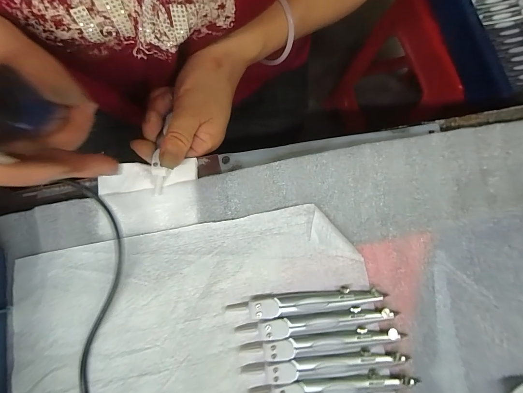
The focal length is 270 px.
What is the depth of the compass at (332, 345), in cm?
21.0
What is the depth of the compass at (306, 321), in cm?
21.4
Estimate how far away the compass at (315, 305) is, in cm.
21.6
